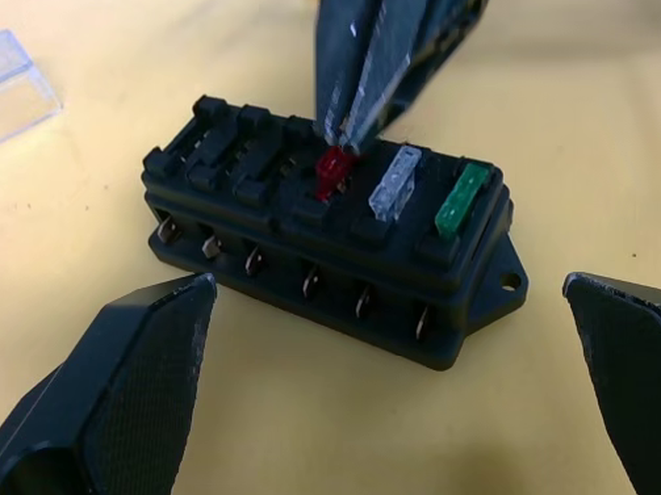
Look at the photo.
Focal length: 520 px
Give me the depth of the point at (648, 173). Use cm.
15.6

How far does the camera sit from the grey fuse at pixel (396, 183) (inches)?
4.9

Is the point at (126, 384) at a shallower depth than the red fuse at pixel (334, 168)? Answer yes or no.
yes

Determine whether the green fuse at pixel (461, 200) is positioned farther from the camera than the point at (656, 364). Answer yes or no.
yes

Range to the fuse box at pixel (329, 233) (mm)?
124

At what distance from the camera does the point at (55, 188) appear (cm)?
18.7

